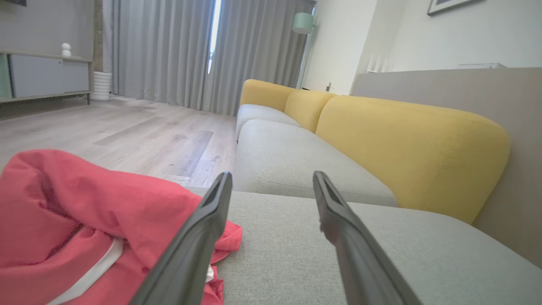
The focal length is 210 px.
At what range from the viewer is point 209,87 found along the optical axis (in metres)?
3.425

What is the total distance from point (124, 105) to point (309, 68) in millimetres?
2611

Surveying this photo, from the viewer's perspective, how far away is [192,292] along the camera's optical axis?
0.061 m

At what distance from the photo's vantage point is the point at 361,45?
178.5cm

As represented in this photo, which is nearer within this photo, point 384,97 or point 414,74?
point 414,74

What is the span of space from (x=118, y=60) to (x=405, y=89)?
3817mm

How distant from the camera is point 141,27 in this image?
9.770 feet

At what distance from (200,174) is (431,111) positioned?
1212mm

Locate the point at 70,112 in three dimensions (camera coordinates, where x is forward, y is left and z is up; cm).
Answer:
(188.2, 191.5, 47.1)

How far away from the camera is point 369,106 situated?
112.3cm

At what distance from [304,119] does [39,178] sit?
6.272 ft

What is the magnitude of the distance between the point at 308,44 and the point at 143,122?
2.688m

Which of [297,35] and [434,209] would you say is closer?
[434,209]

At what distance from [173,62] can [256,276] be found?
3.755 m

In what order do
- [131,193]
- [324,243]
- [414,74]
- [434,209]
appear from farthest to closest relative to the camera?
1. [414,74]
2. [434,209]
3. [324,243]
4. [131,193]

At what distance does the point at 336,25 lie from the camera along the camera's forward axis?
93.21 inches

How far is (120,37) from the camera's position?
297.2 centimetres

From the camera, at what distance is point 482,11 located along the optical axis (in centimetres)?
109.5

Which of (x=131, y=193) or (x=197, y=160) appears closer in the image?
(x=131, y=193)

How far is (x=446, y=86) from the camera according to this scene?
3.312ft

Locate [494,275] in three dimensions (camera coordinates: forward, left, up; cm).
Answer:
(34.6, -40.1, -20.3)

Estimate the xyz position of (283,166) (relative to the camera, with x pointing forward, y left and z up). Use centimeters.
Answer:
(71.9, -4.1, -1.4)

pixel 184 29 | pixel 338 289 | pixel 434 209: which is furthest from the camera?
pixel 184 29
